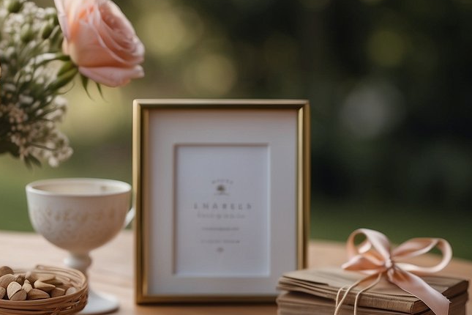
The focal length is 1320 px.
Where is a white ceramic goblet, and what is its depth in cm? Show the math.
Location: (80, 222)
Opposite edges: (66, 179), (110, 310)
Size in the image = √((110 − 66)² + (310 − 179)²) = 138 px
Physical size ≈ 11.9 cm
Distance = focal length × physical size / size in the image = 1320 × 11.9 / 138 = 113.8 cm
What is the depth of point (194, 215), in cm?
117.7
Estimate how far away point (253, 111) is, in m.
1.173
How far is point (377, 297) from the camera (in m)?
1.007
